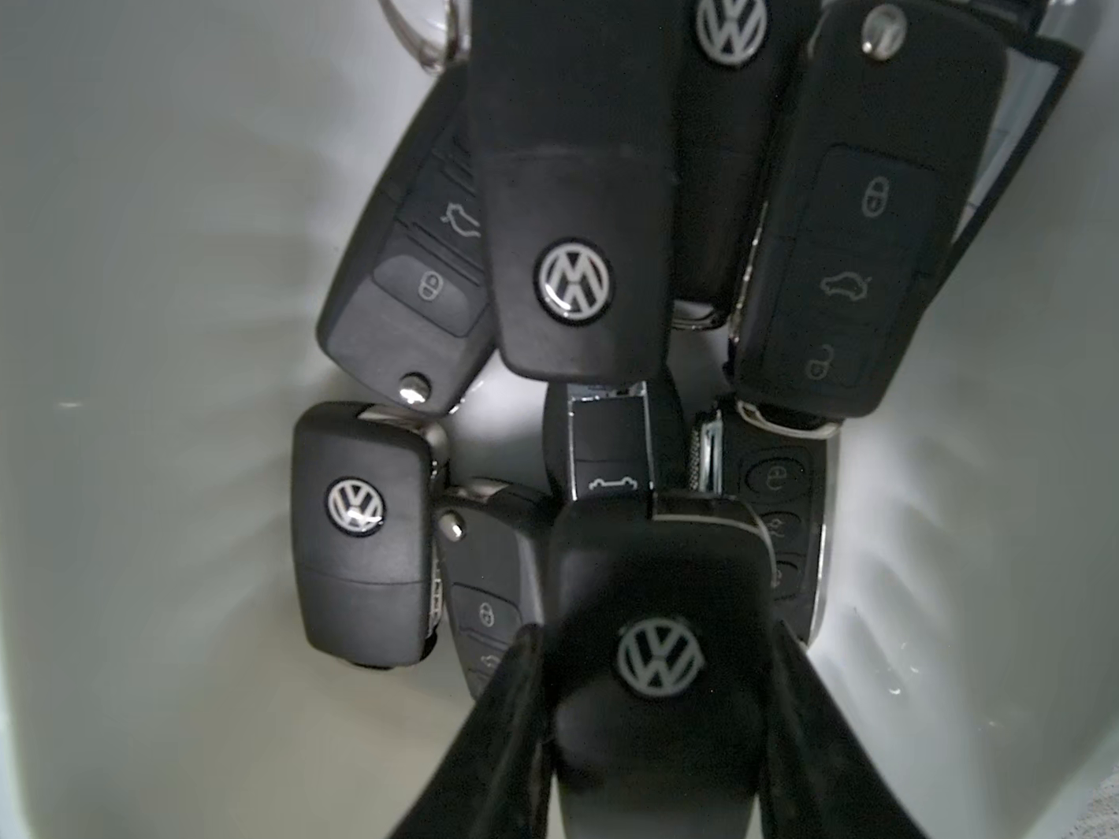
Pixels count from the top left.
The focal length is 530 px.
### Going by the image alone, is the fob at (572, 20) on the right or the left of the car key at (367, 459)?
right

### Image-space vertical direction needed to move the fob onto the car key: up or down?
down

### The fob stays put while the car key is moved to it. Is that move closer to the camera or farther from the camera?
closer

